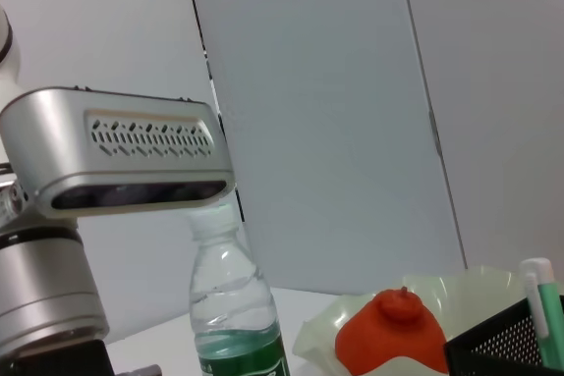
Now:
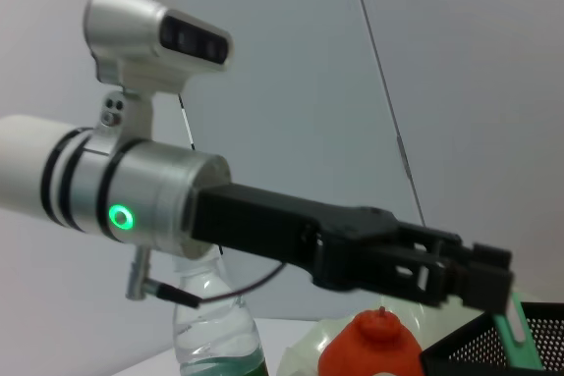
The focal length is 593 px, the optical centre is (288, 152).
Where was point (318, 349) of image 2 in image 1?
[336, 326]
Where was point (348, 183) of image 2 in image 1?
[375, 157]
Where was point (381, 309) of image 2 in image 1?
[403, 289]
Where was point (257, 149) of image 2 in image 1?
[284, 119]
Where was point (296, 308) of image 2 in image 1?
[316, 281]
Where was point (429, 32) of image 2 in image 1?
[471, 3]
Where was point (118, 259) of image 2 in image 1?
[140, 222]
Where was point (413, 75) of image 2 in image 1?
[450, 47]
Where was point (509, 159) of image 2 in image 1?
[548, 141]
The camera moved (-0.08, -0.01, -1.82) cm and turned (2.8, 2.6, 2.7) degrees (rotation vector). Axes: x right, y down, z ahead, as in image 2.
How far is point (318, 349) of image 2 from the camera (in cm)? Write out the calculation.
Match in image 1: (336, 326)
Lens distortion: small
With the camera's turn undone = (336, 326) rotated by (-2.8, -2.6, -2.7) degrees = (318, 356)
Parallax in y = 356 − 349 = 7 px, too small to triangulate
Depth by eye ≈ 53.9 cm
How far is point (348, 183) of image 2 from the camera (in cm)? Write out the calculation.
Match in image 1: (375, 157)
Lens distortion: small
With the camera's turn undone = (375, 157) rotated by (-2.8, -2.6, -2.7) degrees = (349, 182)
Parallax in x = 349 − 348 = 1 px, too small to triangulate
Depth by eye ≈ 72.2 cm
